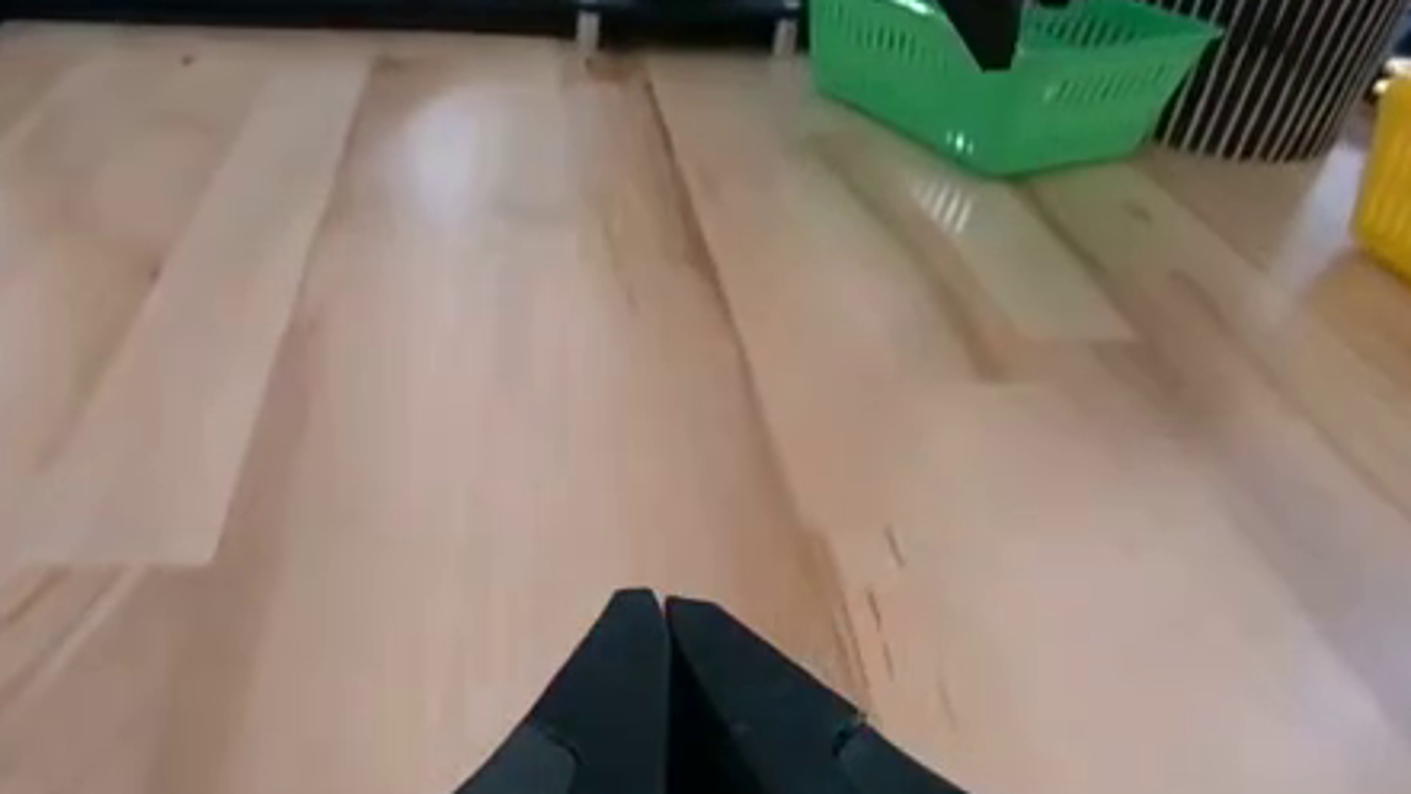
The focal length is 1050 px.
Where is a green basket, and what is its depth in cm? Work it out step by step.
Position in the image: (1063, 110)
Edge pixels: (811, 45), (1169, 100)
Apparent size = sqrt((1169 - 811)^2 + (100 - 45)^2) = 362 px
Physical size: about 15.7 cm
Distance from the camera = focal length * physical size / apparent size = 1050 * 15.7 / 362 = 45.5 cm
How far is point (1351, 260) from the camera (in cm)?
39.4
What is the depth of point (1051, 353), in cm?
32.6
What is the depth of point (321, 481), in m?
0.258
